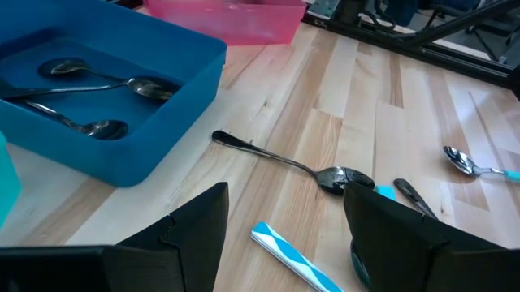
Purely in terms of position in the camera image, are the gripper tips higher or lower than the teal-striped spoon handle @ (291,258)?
Higher
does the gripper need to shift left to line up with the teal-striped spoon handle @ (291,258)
No
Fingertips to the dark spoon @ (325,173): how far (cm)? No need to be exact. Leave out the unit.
17
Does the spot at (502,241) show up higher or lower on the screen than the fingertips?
Lower
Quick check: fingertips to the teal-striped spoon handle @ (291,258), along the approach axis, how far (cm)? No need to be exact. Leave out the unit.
6
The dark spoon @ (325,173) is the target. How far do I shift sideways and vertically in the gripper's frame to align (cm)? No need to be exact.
5 right / 6 down
